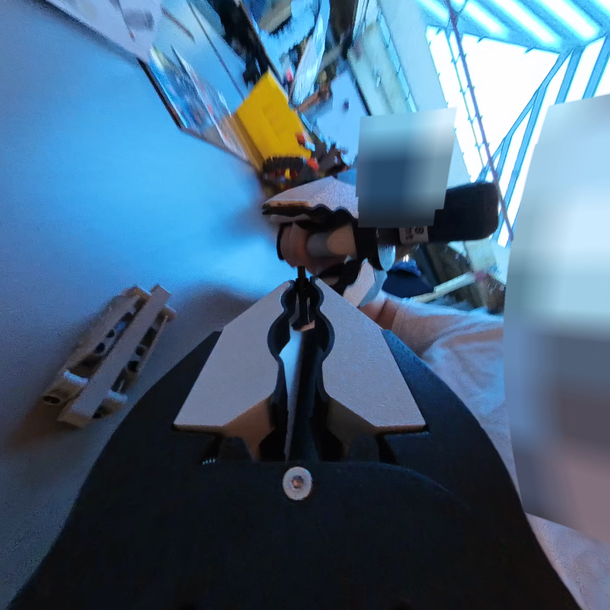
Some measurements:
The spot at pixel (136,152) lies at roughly 20.6 cm from the camera.
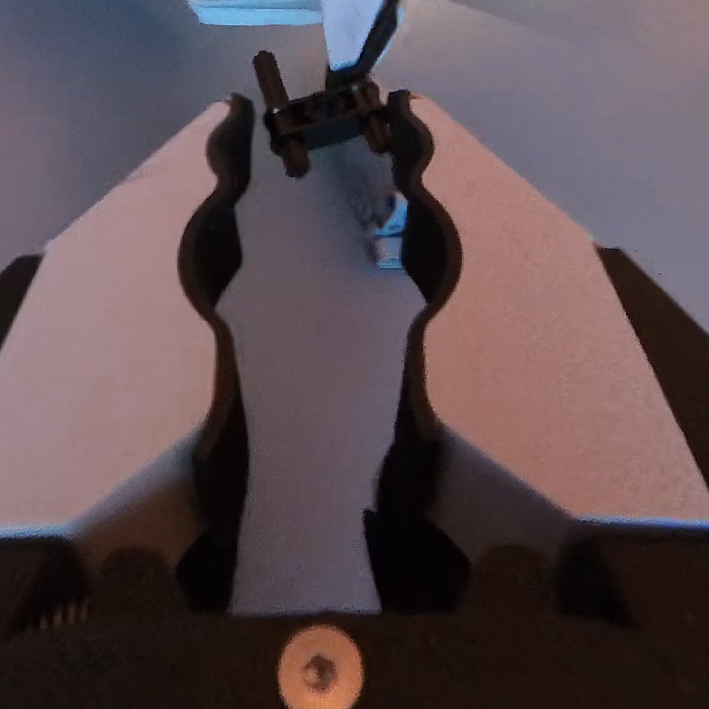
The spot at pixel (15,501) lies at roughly 7.0 cm from the camera.
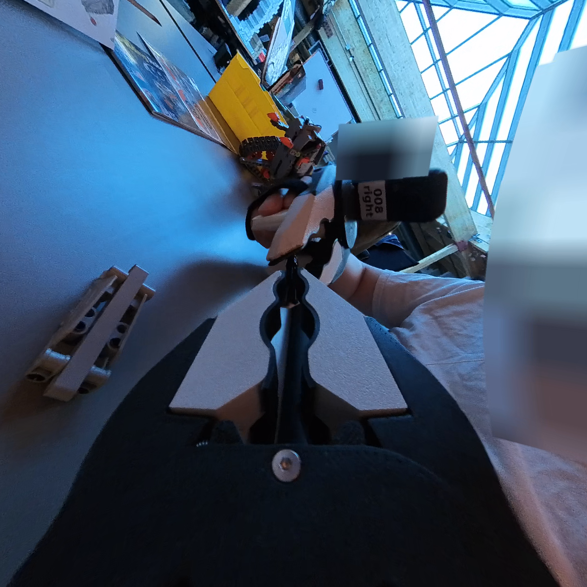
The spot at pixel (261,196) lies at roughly 24.0 cm from the camera.
